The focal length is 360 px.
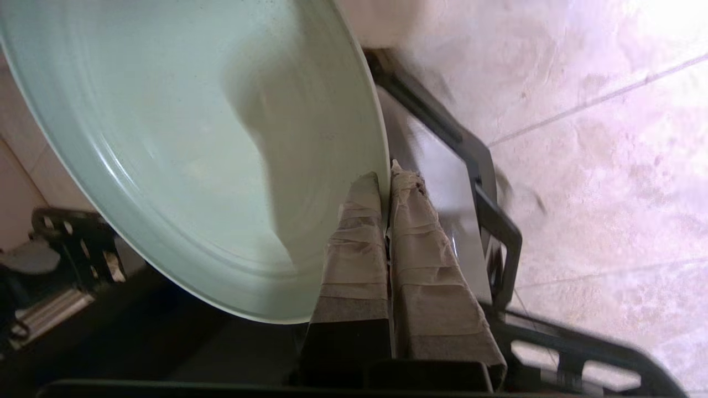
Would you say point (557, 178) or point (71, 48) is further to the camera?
point (557, 178)

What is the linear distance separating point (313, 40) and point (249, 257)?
0.13 meters

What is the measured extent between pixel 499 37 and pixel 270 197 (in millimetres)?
519

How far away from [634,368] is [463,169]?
0.27 meters

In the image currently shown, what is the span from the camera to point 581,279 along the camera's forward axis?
70.7 centimetres

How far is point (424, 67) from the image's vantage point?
62.6cm

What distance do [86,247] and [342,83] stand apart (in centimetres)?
54.9

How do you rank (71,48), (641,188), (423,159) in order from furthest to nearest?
(641,188), (423,159), (71,48)

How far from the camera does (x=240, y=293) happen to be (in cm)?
20.0

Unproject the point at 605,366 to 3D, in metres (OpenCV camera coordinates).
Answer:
(0.182, 0.122, 0.259)

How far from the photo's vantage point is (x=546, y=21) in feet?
1.71

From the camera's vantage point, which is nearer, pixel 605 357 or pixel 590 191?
pixel 605 357

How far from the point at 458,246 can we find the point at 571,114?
11.70 inches

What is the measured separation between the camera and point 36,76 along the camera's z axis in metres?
0.16

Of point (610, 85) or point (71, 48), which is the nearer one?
point (71, 48)

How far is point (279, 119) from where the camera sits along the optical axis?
16.7 centimetres

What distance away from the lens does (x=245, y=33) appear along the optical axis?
0.15 m

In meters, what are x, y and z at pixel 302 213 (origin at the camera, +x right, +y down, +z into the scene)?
(-0.029, 0.007, 0.185)

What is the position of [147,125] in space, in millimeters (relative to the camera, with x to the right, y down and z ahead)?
(-115, -41, 191)

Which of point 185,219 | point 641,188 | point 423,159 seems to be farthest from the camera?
point 641,188

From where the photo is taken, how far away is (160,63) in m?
0.17

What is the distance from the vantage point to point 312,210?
7.08 inches

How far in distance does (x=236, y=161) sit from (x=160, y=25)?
0.07 m
